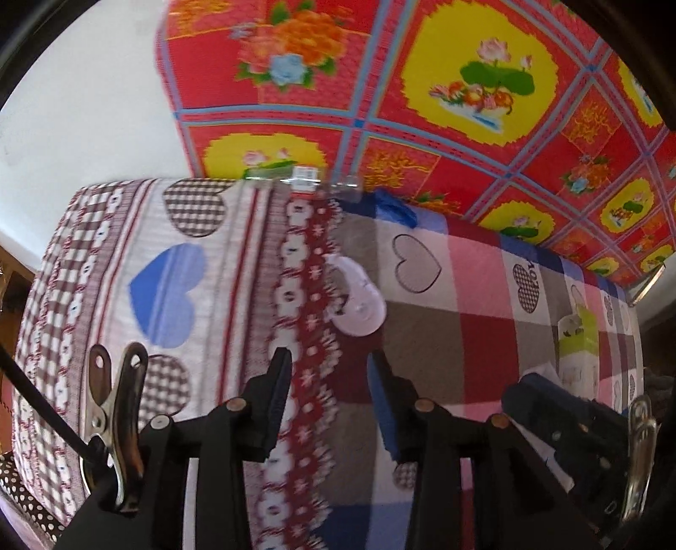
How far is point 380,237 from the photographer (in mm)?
214

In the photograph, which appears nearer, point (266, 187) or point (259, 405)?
point (259, 405)

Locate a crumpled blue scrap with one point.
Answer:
(395, 210)

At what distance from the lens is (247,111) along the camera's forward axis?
0.15 metres

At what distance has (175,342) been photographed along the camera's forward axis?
16.3 cm

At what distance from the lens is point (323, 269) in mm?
197

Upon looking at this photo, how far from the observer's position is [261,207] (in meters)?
0.21

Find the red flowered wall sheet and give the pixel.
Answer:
(423, 106)

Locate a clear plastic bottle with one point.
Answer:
[302,176]

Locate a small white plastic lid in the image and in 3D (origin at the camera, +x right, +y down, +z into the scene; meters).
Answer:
[359, 301], at (0.023, 0.010, 0.191)

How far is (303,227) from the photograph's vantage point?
209mm

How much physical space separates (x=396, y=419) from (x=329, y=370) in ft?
0.33

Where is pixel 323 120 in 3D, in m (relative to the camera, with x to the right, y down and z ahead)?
(-0.004, -0.122, 0.164)

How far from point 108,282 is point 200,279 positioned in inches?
3.85

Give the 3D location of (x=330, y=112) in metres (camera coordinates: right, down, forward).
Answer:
(0.001, -0.125, 0.158)

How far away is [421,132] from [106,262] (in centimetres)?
29.3

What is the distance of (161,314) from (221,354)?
0.195ft

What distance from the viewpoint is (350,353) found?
176 mm

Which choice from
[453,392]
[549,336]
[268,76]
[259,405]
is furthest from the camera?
[549,336]

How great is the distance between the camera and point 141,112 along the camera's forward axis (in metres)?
0.14

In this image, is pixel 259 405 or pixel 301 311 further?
pixel 301 311
